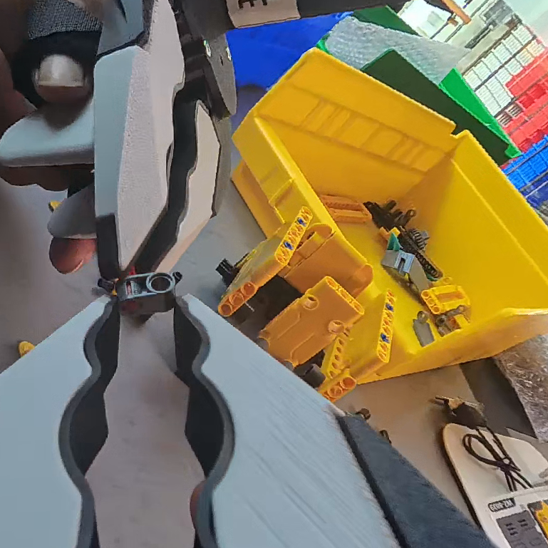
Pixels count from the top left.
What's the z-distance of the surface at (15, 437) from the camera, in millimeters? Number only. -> 80
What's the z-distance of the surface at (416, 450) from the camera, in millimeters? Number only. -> 395
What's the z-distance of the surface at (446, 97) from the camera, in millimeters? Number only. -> 714
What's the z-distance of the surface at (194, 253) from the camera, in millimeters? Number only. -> 357
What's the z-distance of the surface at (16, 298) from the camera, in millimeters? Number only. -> 233
